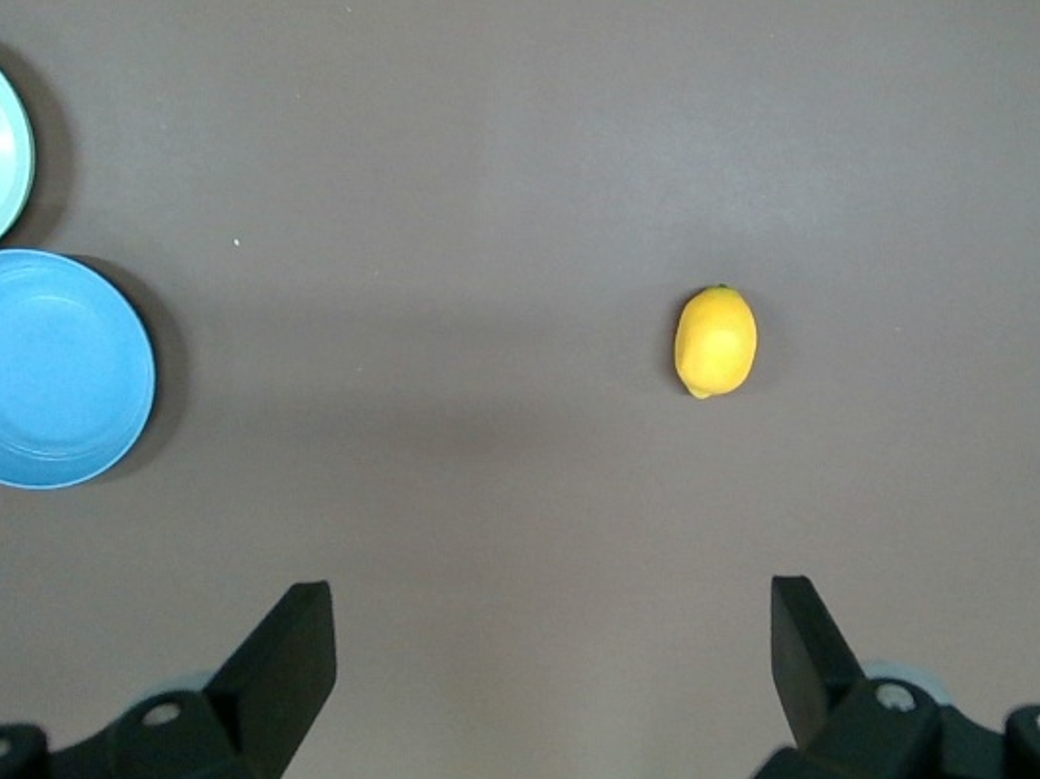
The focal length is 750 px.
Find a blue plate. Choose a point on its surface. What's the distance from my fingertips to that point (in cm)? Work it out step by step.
Where the fingertips would meet: at (552, 591), depth ~ 16.4 cm
Blue plate: at (66, 342), depth ~ 61.2 cm
Ahead = object depth - fingertip depth = 61.2 - 16.4 = 44.8 cm
Right of the fingertips ~ -43.5 cm
Down from the fingertips ~ -4.2 cm
Distance = sqrt(ahead**2 + right**2 + down**2) = sqrt(44.8**2 + (-43.5)**2 + (-4.2)**2) = 62.6 cm
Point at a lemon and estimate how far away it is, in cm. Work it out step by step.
Position in the image: (718, 336)
Edge pixels: (716, 286), (716, 394)
Apparent size = 394 - 286 = 108 px
True size ~ 8.5 cm
Depth = focal length * true size / apparent size = 750 * 8.5 / 108 = 59.0 cm
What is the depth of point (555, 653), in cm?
66.4
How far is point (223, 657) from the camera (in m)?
0.659
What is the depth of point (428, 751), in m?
0.674
